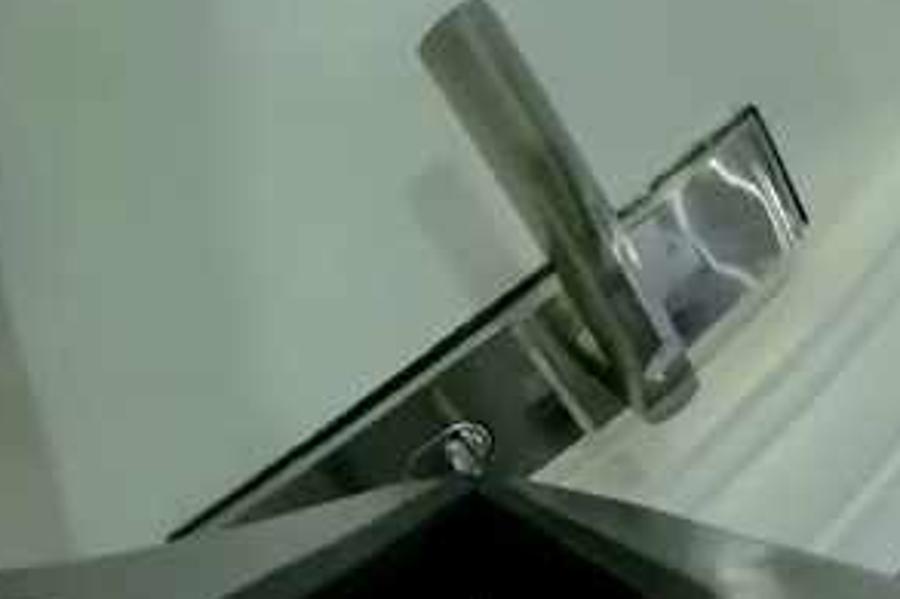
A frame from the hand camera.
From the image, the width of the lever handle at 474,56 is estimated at 1.9 centimeters.
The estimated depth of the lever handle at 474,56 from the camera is 9.8 centimeters.
